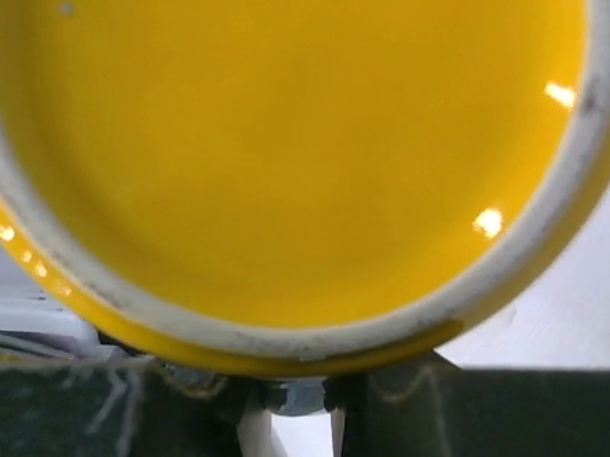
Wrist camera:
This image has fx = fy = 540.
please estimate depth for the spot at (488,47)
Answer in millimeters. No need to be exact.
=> From where the picture was taken, the spot at (488,47) is about 73 mm away.
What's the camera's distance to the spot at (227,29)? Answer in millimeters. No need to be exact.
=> Relative to the camera, the spot at (227,29) sits at a depth of 73 mm.
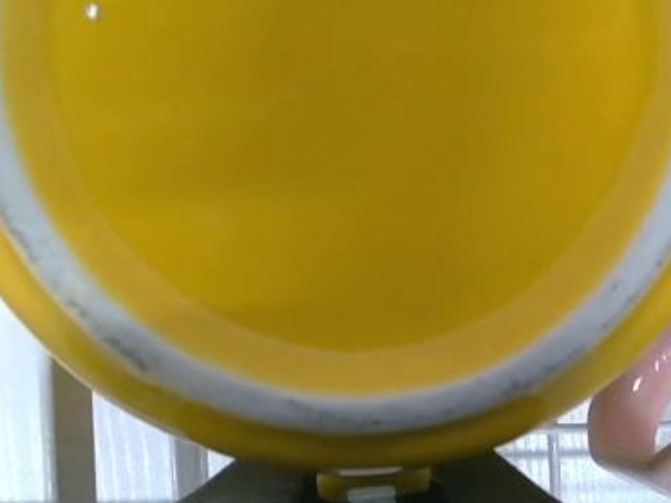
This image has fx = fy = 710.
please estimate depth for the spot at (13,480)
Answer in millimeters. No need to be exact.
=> From where the picture was taken, the spot at (13,480) is about 211 mm away.
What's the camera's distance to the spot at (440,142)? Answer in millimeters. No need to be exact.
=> Relative to the camera, the spot at (440,142) sits at a depth of 83 mm.
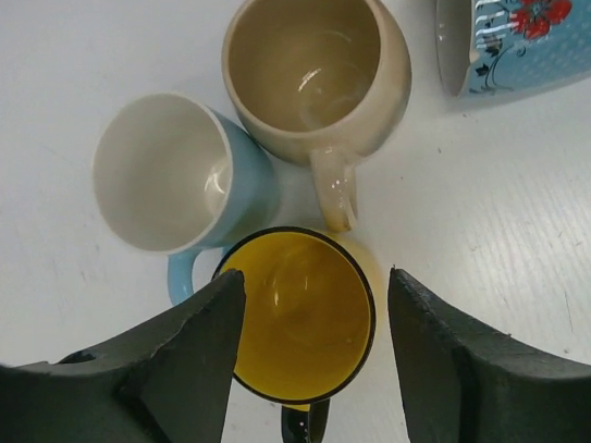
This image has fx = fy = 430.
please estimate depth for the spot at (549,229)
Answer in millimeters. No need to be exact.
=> From where the picture was taken, the spot at (549,229) is about 251 mm away.
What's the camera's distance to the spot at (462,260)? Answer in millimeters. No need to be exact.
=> Relative to the camera, the spot at (462,260) sits at a depth of 266 mm.
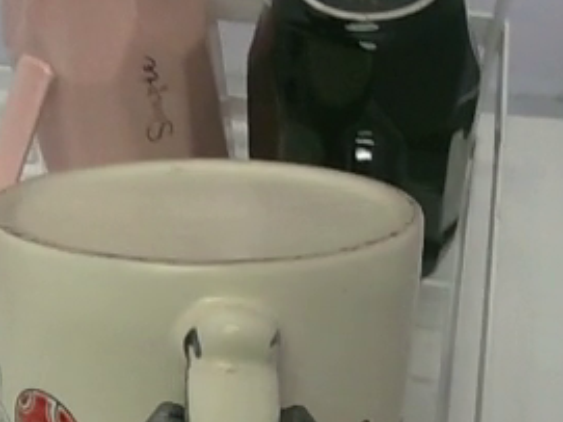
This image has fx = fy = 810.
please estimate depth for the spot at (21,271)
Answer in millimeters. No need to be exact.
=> From where the picture was taken, the spot at (21,271) is about 148 mm away.
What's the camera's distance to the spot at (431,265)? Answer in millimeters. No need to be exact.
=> Relative to the camera, the spot at (431,265) sits at a depth of 319 mm.
